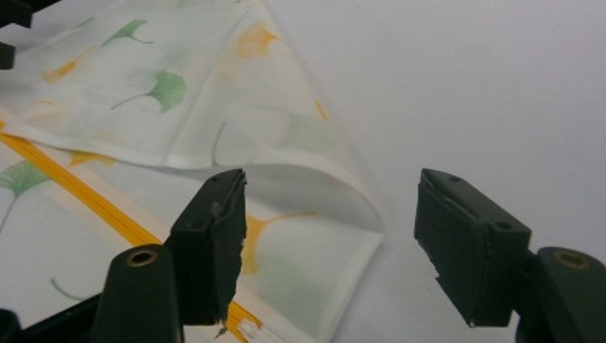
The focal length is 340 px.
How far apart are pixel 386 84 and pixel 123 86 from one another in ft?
0.726

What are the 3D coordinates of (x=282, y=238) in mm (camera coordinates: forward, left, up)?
(187, 12, -37)

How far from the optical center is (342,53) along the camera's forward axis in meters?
0.293

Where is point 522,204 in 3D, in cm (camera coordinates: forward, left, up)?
(18.7, -12.2, -1.8)

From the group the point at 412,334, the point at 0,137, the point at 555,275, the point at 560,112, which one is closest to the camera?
the point at 555,275

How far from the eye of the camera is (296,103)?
225 millimetres

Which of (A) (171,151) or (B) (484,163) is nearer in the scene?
(B) (484,163)

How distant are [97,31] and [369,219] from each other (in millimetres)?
356

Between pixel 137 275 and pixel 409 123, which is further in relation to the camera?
pixel 409 123

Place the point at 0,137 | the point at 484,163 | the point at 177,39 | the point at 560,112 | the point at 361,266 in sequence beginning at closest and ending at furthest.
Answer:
the point at 361,266, the point at 484,163, the point at 560,112, the point at 0,137, the point at 177,39

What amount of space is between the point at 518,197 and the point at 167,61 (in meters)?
0.297

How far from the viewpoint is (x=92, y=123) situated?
262mm

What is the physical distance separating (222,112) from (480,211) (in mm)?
192

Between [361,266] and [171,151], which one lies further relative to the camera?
[171,151]

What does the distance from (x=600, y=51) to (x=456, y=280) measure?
0.299 meters

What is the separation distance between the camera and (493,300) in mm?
70

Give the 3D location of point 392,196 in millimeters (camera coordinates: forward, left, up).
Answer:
(197, -52, -15)

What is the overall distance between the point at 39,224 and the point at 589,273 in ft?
0.859

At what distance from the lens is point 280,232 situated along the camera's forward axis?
0.621 ft

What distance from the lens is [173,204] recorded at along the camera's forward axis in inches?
8.22

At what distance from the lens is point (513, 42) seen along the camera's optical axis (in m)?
0.283

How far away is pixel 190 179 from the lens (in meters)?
0.220

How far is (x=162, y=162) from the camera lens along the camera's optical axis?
0.757 ft
